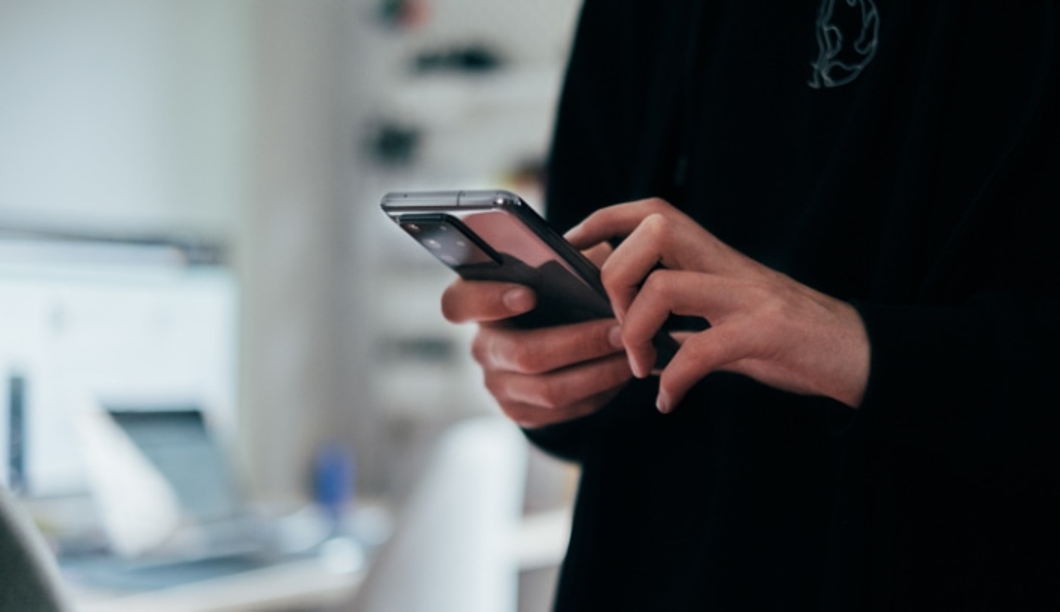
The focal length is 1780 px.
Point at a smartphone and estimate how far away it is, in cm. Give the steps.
Position in the image: (509, 252)
Edge pixels: (388, 194), (676, 346)
Span in the image = √((676 - 388)² + (346 - 194)²) = 326 px
Real span ≈ 13.5 cm
Depth = focal length × real span / span in the image = 1780 × 13.5 / 326 = 73.7 cm
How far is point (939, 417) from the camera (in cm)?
66.9
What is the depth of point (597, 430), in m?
0.834
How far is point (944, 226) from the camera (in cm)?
72.8
